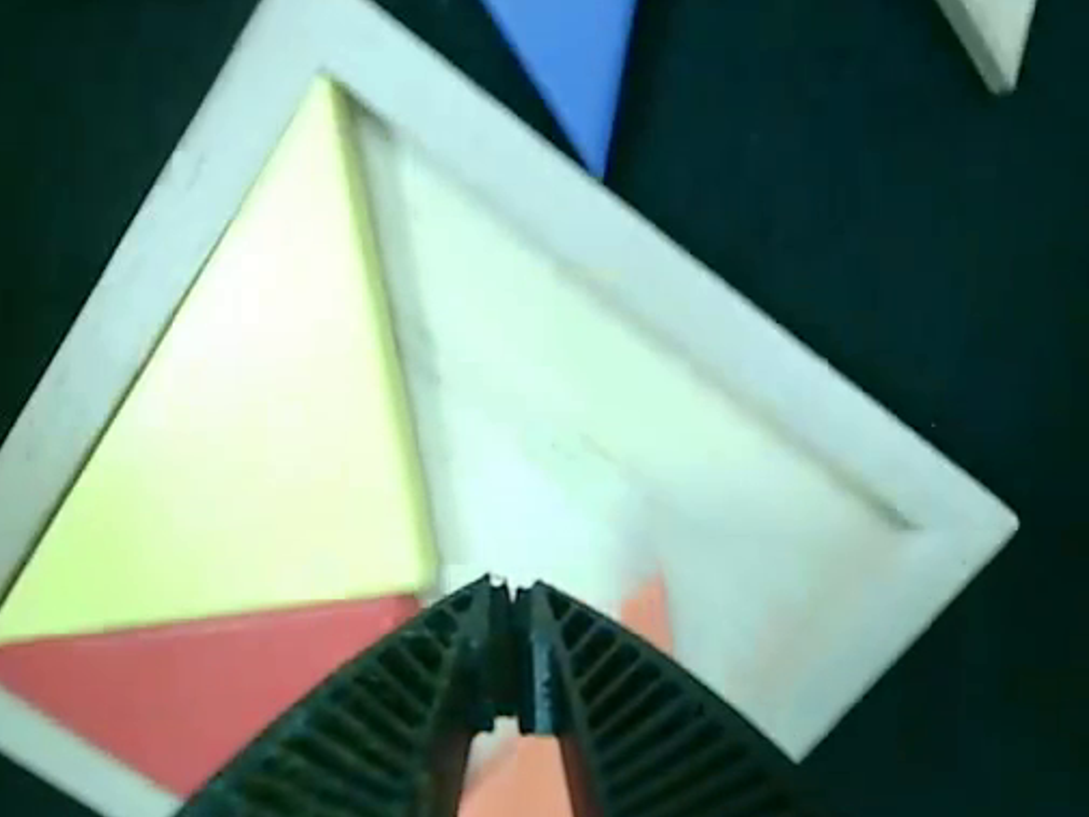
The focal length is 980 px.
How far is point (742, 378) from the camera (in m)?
0.137
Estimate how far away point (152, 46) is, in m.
0.129
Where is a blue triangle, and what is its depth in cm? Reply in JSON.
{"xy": [566, 26], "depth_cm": 12.1}
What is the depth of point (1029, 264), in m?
0.134
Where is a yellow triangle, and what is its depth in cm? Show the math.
Pixel: (253, 483)
Edge pixels: (151, 359), (430, 526)
Size in the image = √((430 − 151)² + (526 − 359)²) = 325 px
Real size ≈ 4.5 cm
Distance = focal length × real size ÷ size in the image = 980 × 4.5 ÷ 325 = 13.6 cm
